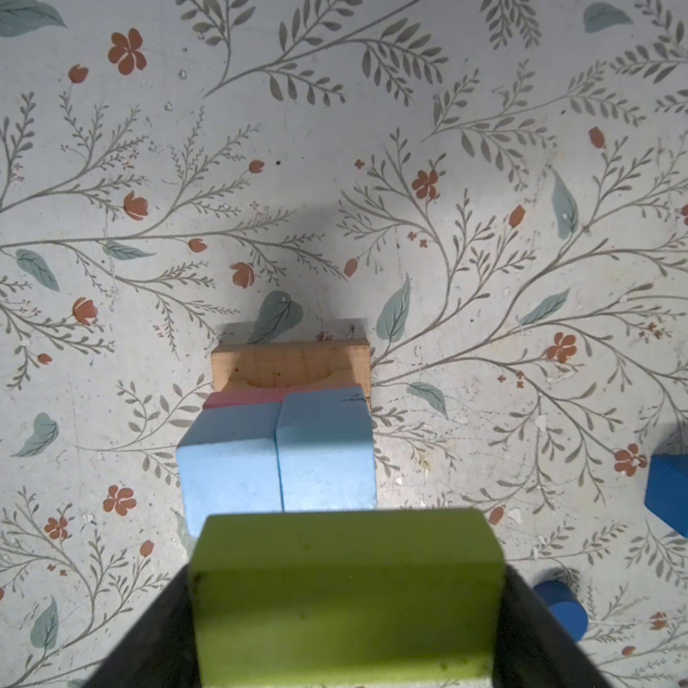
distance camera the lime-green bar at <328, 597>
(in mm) 81
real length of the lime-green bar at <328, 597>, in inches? 2.3
